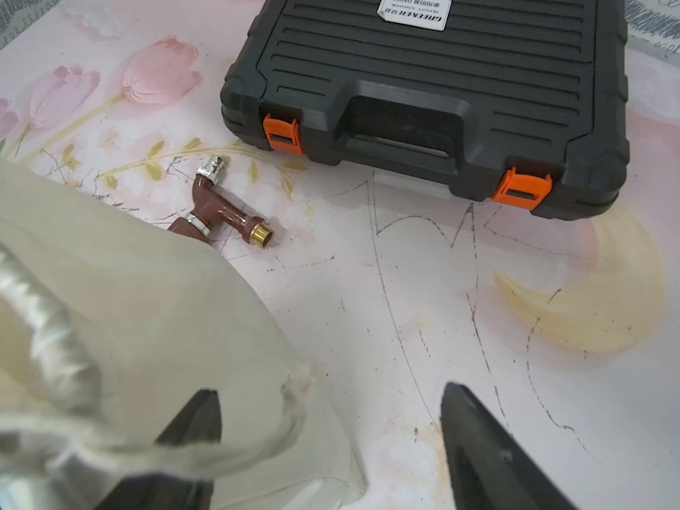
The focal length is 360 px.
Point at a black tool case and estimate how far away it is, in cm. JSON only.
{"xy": [485, 106], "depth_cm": 31.7}
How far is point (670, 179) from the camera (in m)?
0.355
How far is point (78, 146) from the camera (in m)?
0.443
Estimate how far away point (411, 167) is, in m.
0.337
